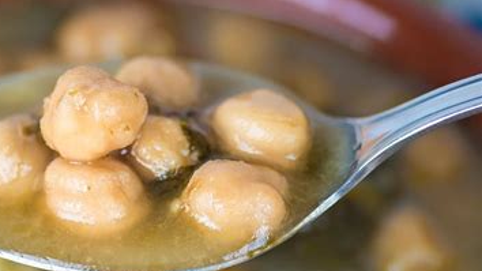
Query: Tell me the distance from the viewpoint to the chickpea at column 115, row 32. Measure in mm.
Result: around 250 mm
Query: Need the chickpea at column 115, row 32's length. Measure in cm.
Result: around 1.7 cm
